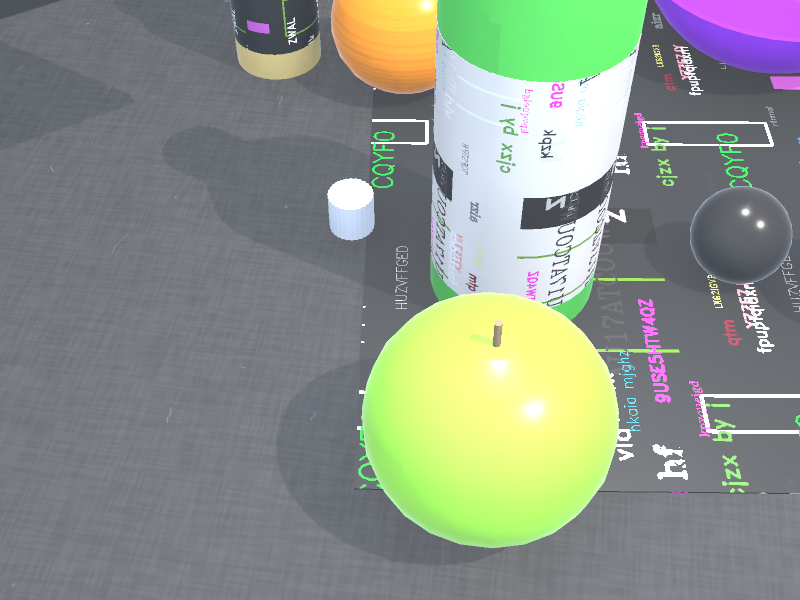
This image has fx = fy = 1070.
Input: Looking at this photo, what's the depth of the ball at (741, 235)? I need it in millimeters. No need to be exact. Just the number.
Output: 418
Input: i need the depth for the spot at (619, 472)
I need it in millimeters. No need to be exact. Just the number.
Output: 386
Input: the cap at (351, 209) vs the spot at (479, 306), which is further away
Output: cap at (351, 209)
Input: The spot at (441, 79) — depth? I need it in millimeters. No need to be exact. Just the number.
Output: 362
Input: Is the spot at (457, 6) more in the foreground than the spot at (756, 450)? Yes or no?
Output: yes
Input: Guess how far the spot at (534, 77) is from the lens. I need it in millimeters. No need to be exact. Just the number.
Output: 334
